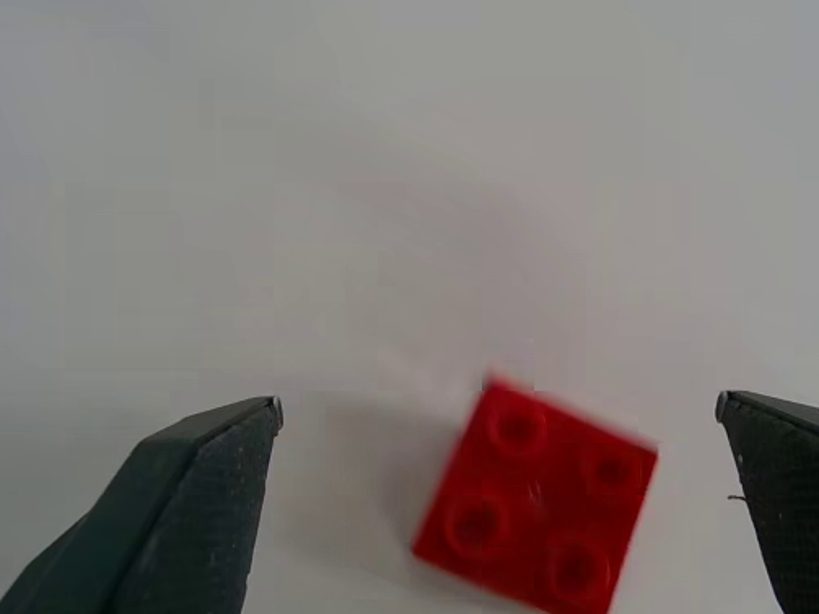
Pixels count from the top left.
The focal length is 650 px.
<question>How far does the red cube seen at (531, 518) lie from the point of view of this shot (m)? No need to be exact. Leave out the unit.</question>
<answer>0.10</answer>
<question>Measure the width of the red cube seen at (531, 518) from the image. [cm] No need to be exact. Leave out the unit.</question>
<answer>3</answer>
